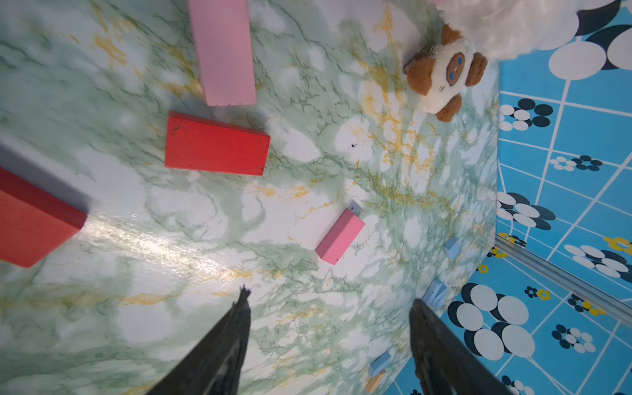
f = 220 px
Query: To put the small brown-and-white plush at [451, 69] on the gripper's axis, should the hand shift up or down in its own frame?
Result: up
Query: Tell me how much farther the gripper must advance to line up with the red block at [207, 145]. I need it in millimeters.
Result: approx. 75 millimeters
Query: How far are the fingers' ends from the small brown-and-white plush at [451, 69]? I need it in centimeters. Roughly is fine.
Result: approx. 24 centimeters
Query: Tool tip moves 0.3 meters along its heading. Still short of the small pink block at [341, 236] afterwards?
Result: no
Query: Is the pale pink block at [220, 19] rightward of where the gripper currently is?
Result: no
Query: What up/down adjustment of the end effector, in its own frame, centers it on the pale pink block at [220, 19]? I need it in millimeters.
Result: 109 millimeters up
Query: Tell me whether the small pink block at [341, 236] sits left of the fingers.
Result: no
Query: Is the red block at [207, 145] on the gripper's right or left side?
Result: left
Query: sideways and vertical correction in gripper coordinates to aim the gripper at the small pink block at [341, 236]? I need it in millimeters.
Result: 18 millimeters right, 80 millimeters down
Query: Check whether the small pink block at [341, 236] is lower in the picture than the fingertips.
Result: no
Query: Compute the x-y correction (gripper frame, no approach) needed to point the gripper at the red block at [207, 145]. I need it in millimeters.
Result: 77 millimeters left, 46 millimeters up
